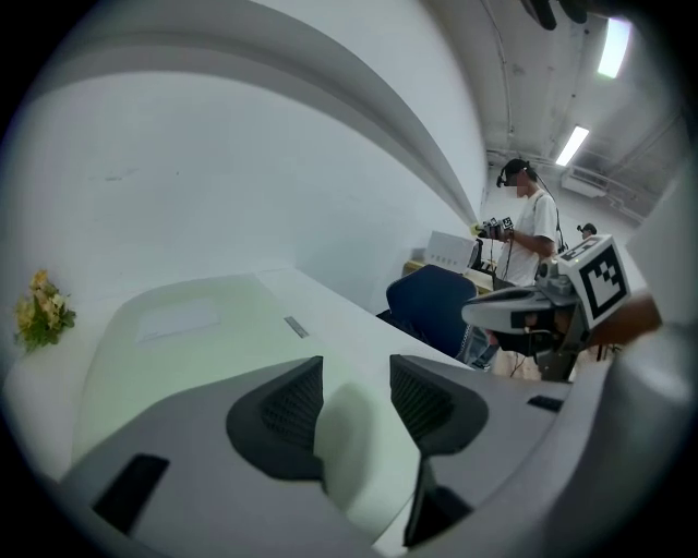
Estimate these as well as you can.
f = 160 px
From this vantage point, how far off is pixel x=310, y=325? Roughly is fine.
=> 11 in.
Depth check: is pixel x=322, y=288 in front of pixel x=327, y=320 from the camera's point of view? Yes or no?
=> No.
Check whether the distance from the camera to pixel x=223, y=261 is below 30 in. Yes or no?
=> Yes.
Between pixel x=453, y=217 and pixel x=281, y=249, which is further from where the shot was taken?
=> Pixel x=453, y=217.
